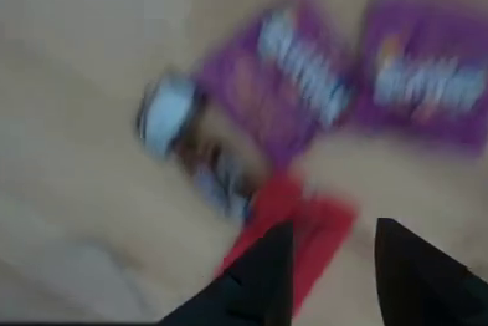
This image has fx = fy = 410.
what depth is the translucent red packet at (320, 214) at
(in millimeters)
228 mm from the camera.
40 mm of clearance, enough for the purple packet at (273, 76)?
no
